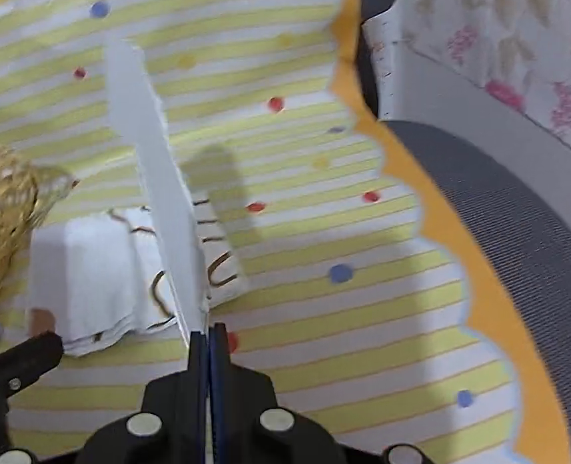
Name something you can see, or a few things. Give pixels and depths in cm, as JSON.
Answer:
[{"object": "cloth", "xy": [335, 221], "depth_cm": 27.4}]

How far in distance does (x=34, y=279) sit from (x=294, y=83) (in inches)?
11.60

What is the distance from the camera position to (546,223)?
24.2cm

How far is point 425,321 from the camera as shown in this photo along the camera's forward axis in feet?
0.677

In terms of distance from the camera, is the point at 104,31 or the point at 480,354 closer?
the point at 480,354

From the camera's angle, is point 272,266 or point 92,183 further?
point 92,183

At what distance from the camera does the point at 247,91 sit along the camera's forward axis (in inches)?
14.84

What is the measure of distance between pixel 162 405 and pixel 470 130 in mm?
629

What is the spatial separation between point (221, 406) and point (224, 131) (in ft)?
1.089

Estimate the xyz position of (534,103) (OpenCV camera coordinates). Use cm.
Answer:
(33.1, -16.3, 44.4)

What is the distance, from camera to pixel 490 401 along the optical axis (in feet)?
0.548

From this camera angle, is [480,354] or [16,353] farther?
[480,354]

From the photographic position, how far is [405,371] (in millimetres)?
187

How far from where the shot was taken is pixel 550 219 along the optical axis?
0.801ft

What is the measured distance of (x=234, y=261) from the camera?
25.6cm

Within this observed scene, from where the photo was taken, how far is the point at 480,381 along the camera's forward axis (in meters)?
0.175

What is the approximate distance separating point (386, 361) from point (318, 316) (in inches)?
1.80

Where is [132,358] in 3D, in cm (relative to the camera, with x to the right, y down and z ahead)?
(-8.0, 6.8, 20.2)
